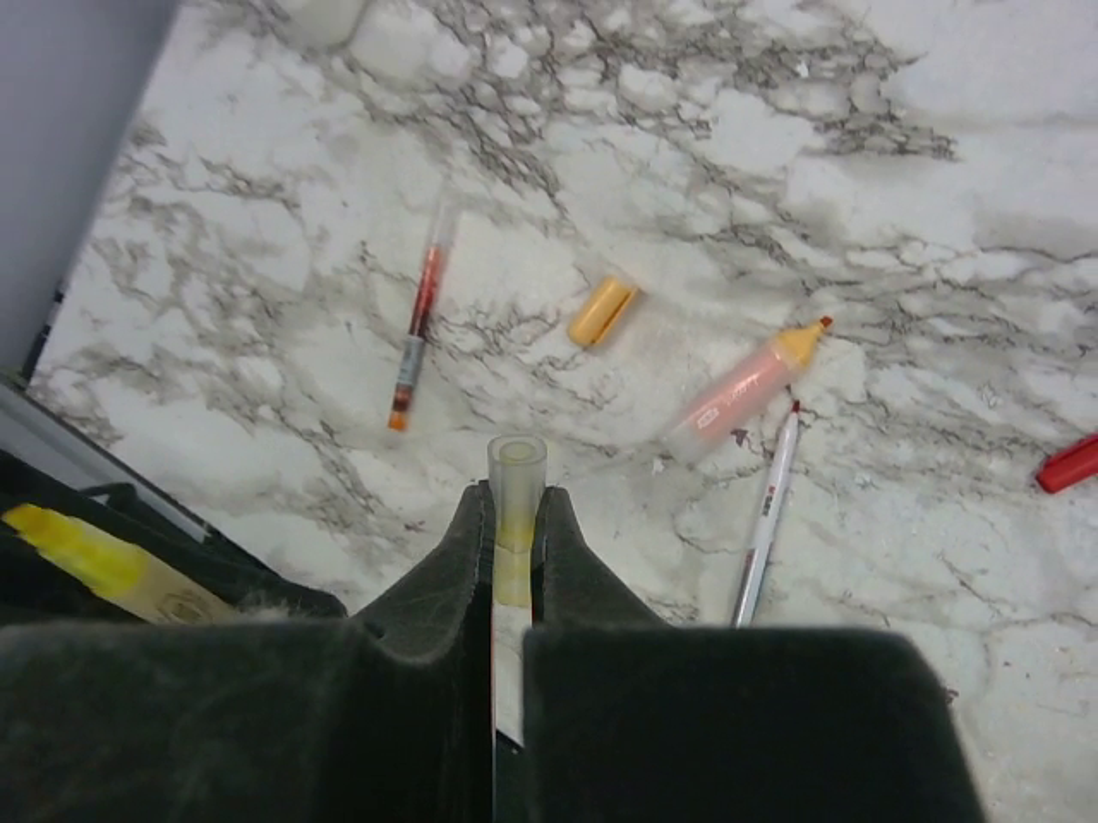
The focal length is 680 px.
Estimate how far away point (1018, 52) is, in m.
0.32
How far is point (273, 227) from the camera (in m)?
0.46
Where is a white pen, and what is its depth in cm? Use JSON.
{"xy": [757, 558], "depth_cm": 33.6}
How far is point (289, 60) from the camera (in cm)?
47.1
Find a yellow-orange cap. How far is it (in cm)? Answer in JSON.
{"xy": [608, 300], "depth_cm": 35.9}
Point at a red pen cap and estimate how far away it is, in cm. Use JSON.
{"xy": [1069, 467], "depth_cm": 29.3}
